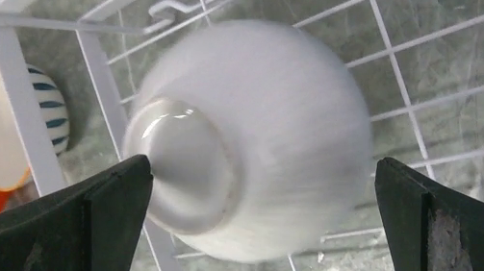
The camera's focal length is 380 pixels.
**Question:** Is the white bowl at (249, 123) left or right of the gripper, and by how much? (Unit: centimetres)
**Answer:** 0.7 to the left

